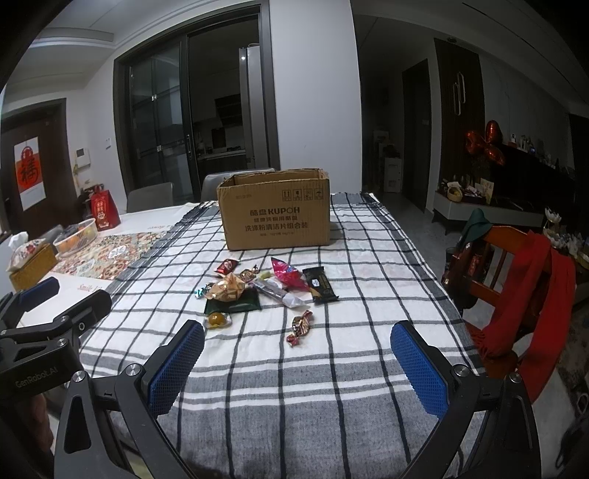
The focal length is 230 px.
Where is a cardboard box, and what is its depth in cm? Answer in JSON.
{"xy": [271, 208], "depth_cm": 46.2}
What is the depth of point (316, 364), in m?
0.253
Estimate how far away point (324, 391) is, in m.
0.222
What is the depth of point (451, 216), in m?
1.987
